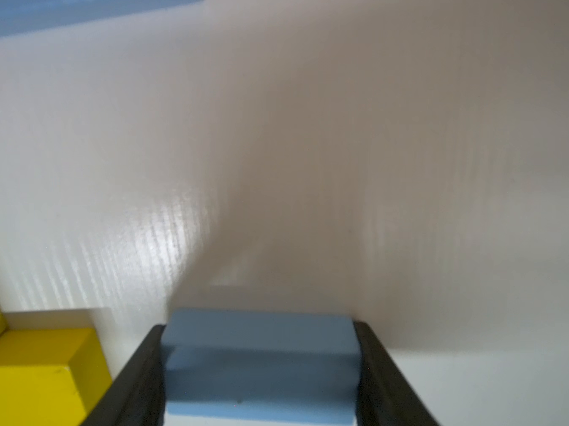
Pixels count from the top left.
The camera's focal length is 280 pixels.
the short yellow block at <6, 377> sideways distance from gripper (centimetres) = left 8.2
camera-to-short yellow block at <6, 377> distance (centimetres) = 9.4
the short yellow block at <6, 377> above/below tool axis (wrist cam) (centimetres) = down 0.7
